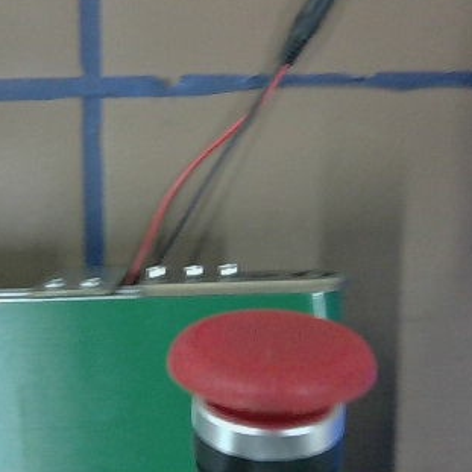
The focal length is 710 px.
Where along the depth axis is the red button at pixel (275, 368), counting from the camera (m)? Roughly 0.137 m.
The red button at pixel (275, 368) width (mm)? Roughly 42 mm.
